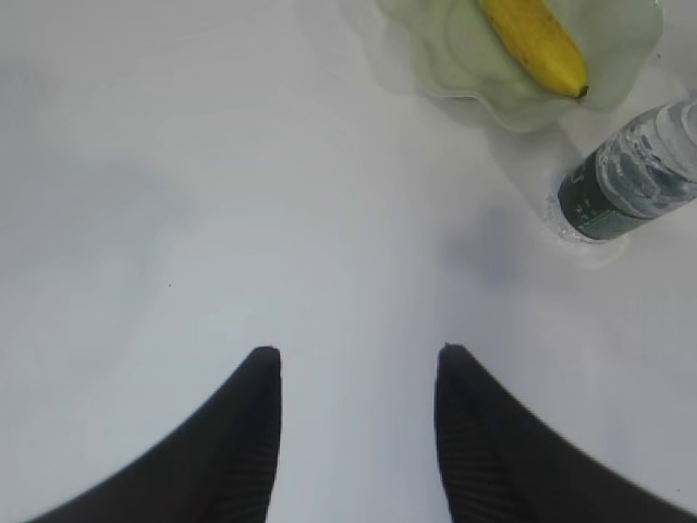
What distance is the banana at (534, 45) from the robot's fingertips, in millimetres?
374mm
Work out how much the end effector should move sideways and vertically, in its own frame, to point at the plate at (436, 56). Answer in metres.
right: 0.068m / up: 0.058m
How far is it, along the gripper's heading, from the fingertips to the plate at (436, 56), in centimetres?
37.4cm
